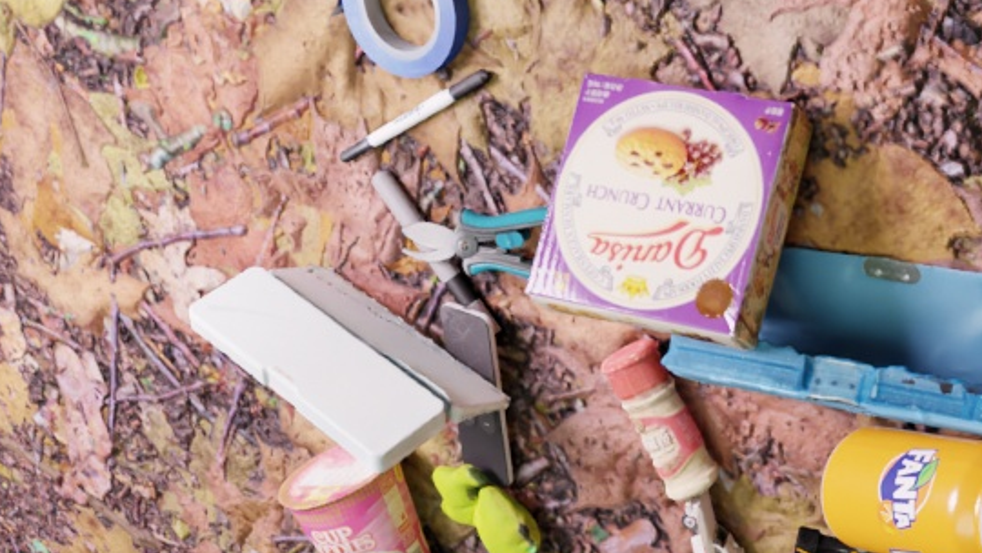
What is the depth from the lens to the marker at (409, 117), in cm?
114.3
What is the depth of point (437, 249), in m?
1.173
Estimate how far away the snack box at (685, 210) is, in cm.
101.5
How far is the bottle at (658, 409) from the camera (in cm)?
113.1
